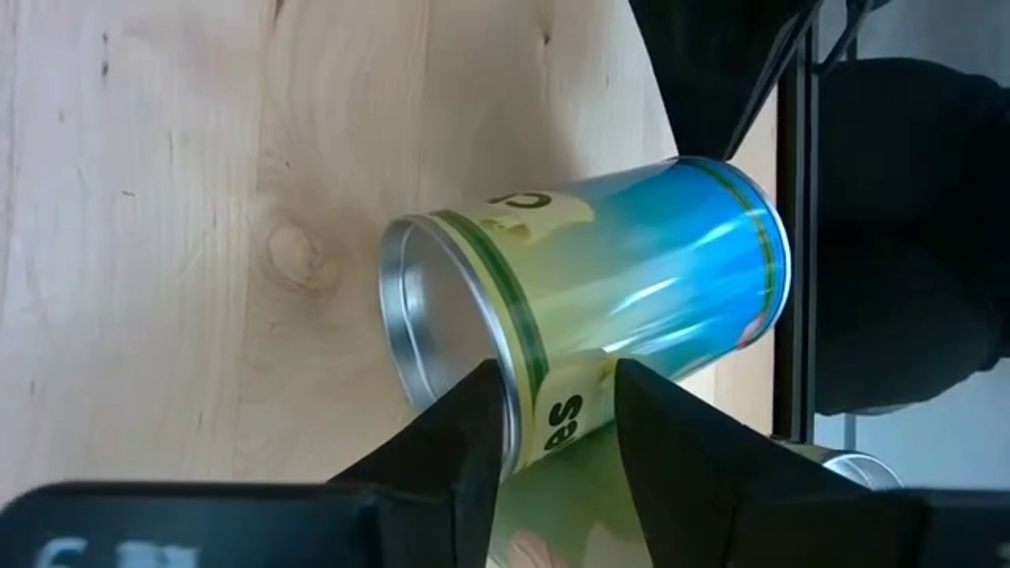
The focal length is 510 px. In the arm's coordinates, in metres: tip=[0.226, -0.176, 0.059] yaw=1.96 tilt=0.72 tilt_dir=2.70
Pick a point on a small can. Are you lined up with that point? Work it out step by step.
Small can: at (622, 265)
Where the gripper would land if lowered straight down: (557, 378)
Gap right in the image ~ 0.014 m
Gap up in the image ~ 0.026 m
Image right, in the arm's axes = (cos(yaw), sin(yaw)) = (cos(1.96), sin(1.96)) = (-0.379, 0.925)
Image up, in the arm's axes = (-sin(yaw), cos(yaw)) = (-0.925, -0.379)
Move = gap right * image right + gap up * image up = 0.014 * (-0.379, 0.925) + 0.026 * (-0.925, -0.379) = (-0.029, 0.003) m
Goal = tip + move = (0.226, -0.176) + (-0.029, 0.003) = (0.197, -0.173) m
Length of the move = sqrt((-0.029)**2 + 0.003**2) = 0.029 m
Lined up (within 0.02 m)? 0.029 >= 0.02, so no
